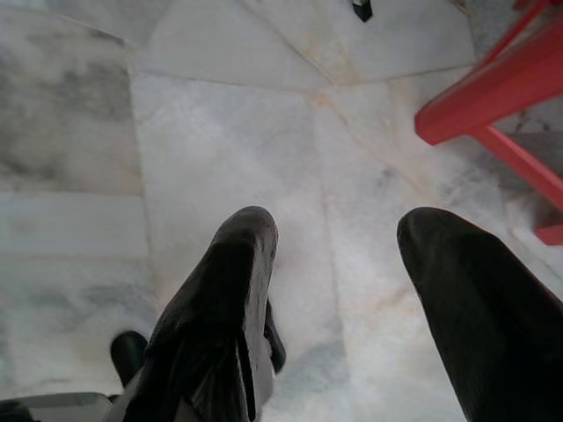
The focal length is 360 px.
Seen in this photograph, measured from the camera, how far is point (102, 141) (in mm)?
658

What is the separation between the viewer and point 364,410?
640mm

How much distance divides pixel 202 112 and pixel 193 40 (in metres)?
0.137

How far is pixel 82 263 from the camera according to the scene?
649 mm

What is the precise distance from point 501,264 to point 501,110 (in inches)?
18.94

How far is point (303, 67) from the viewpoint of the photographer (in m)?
0.659

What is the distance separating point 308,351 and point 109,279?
0.385 metres

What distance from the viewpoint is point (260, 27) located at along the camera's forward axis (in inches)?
26.06

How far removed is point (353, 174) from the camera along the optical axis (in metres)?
0.654

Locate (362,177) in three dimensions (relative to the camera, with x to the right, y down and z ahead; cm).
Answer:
(15.1, -5.2, 65.4)

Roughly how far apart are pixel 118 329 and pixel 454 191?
2.183 feet

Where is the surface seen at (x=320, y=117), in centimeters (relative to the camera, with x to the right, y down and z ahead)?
(7.3, -16.3, 65.6)

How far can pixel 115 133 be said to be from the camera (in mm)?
658

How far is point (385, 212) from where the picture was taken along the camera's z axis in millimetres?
653

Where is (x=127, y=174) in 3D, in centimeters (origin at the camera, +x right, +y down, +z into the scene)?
(-28.3, -5.7, 65.5)

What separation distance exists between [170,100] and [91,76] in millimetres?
157

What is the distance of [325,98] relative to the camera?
0.657 metres

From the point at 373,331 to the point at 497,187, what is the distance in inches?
13.84
